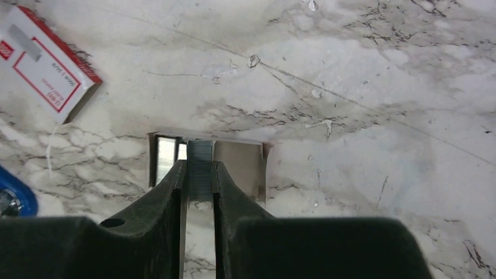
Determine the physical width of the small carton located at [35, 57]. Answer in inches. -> That'd be about 1.5 inches.
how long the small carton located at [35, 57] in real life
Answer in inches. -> Looks like 2.7 inches.
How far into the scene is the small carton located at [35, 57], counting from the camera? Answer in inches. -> 7.2 inches or so.
